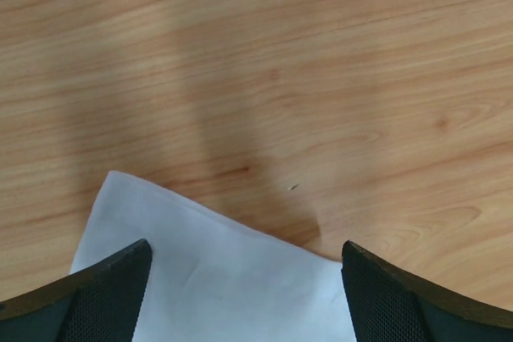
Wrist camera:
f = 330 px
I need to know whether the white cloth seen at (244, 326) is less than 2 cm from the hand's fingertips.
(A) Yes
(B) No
B
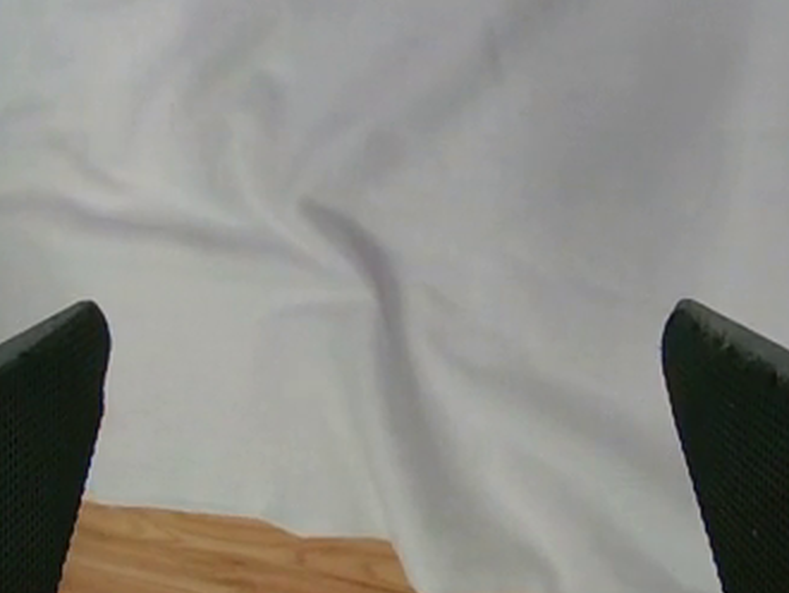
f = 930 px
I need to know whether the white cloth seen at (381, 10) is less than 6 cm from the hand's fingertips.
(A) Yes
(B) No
B
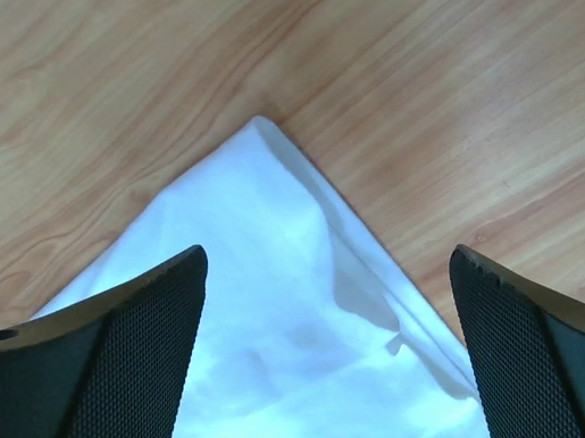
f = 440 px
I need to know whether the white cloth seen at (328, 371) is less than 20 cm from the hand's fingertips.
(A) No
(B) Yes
B
